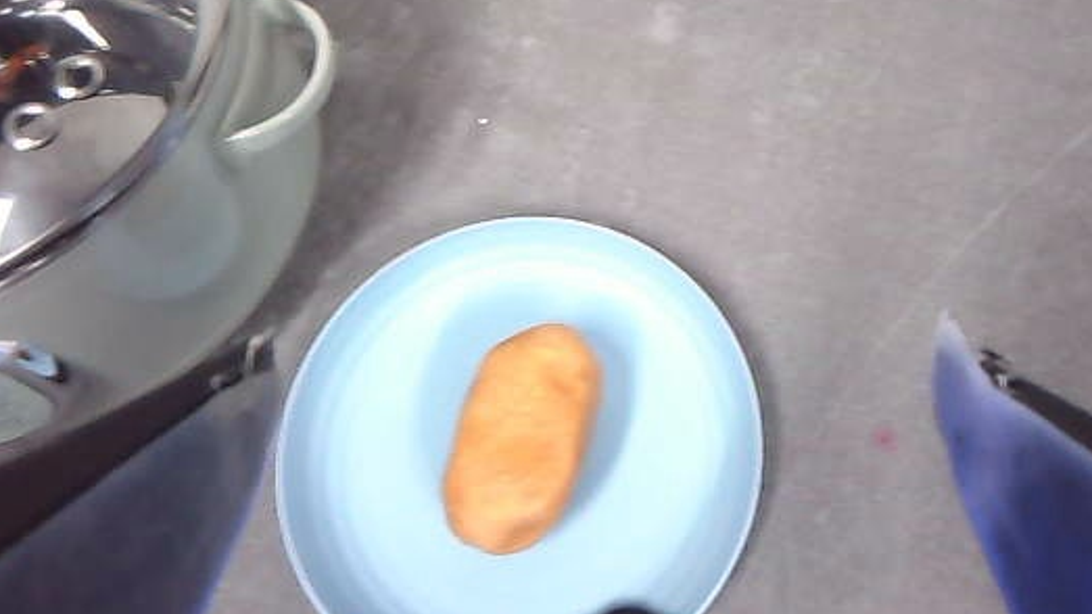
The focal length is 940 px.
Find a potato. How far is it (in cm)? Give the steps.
Position in the image: (520, 437)
Opposite edges: (486, 549), (557, 324)
Apparent size = sqrt((557 - 486)^2 + (549 - 324)^2) = 236 px
True size ≈ 8.9 cm
Distance from the camera = focal length * true size / apparent size = 940 * 8.9 / 236 = 35.4 cm
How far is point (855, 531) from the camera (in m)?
0.394
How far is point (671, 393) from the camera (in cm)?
41.7
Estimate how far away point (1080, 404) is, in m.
0.417
